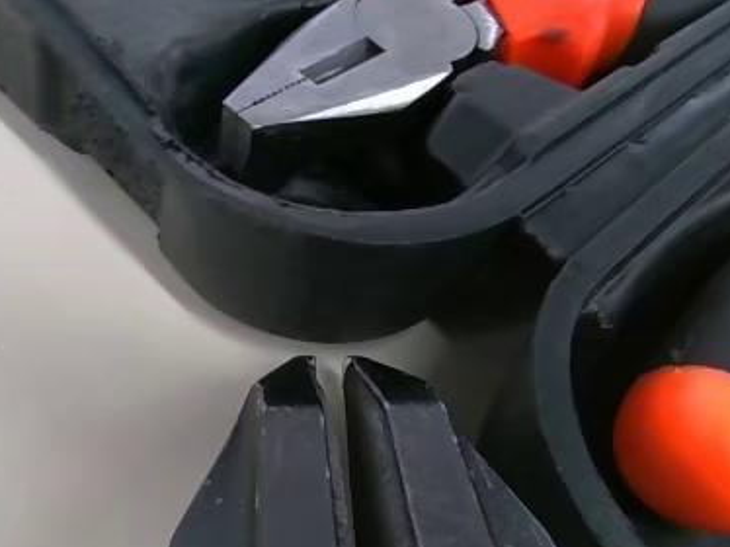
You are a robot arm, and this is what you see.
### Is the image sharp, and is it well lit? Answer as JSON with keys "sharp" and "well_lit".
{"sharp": false, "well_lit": true}

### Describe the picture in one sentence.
A dark two-fingered gripper points toward a black molded tool case on a pale surface, with metal pliers in one compartment and a rounded orange object in another.

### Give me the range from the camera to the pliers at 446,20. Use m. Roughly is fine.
0.12

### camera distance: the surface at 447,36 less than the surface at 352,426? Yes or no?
No.

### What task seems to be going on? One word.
Grasping

